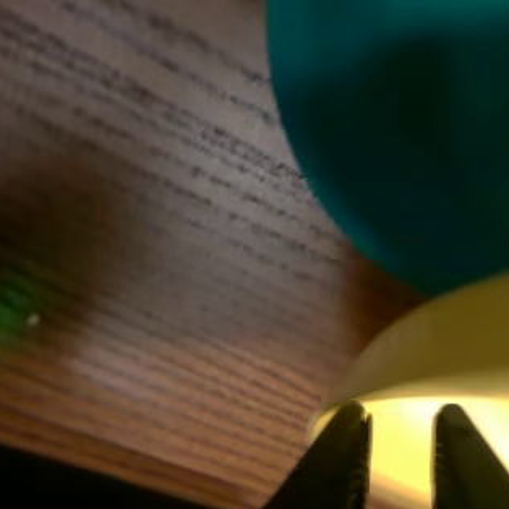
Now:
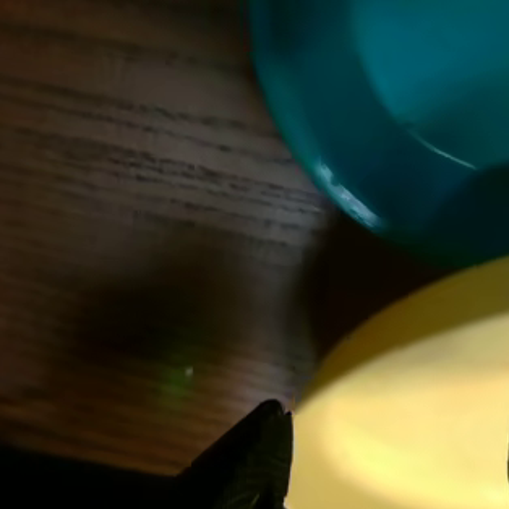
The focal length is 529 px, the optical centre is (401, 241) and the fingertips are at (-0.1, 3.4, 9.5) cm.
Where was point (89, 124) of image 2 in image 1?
out of view
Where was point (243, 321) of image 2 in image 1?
[124, 275]
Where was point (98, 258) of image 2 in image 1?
out of view
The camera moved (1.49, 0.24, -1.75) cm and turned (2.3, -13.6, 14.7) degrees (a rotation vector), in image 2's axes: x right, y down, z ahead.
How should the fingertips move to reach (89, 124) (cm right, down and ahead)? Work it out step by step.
Same point in image 1: out of view, so can't triangulate
Depth by eye ≈ 10.4 cm
Right of the camera = (x - centre x) × depth / focal length = (89 - 401) × 10.4 / 529 = -6.1 cm
Down from the camera = (y - centre y) × depth / focal length = (124 - 241) × 10.4 / 529 = -2.3 cm
From the fingertips = (right, down, depth) - fingertips = (-6.1, -2.3, 10.4) - (-0.1, 3.4, 9.5) = (-6.0, -5.7, 0.9) cm
Between the fingers? no
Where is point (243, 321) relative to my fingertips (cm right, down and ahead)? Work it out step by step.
Same point in image 1: (124, 275)
Lens distortion: small
Without the rotation = (124, 275) rotated by (-2.3, 13.6, -14.7) degrees = (285, 341)
Parallax in x = 285 - 243 = 42 px
Pixels from centre = 285 - 401 = -116 px
Depth = (focal length × move right - pixels from centre × move ahead) / parallax = (529 × 1.49 - (-116) × (-1.75)) / 42 = (788.21 - 203) / 42 = 585.21 / 42 = 13.9 cm
Right of the camera = (x - centre x) × depth / focal length = (243 - 401) × 13.9 / 529 = -4.2 cm
Down from the camera = (y - centre y) × depth / focal length = (321 - 241) × 13.9 / 529 = 2.1 cm
From the fingertips = (right, down, depth) - fingertips = (-4.2, 2.1, 13.9) - (-0.1, 3.4, 9.5) = (-4.1, -1.3, 4.4) cm
Between the fingers? no
